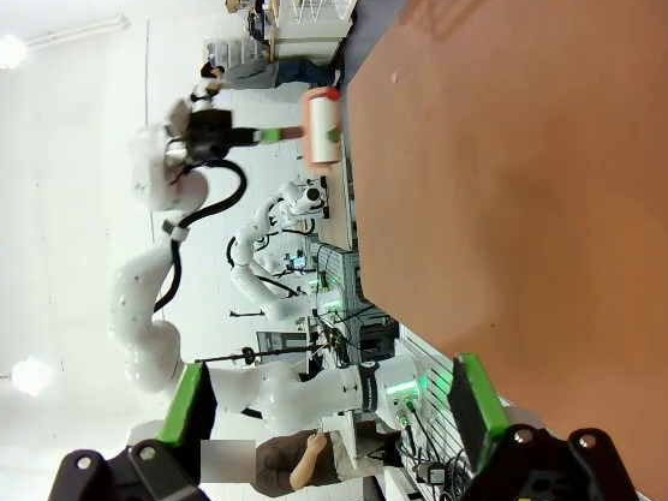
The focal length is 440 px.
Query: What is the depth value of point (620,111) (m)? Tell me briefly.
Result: The depth is 0.28 m.
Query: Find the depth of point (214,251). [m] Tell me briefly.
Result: Maybe 4.24 m.
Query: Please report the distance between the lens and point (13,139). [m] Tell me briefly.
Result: Point (13,139) sits about 3.64 m away.
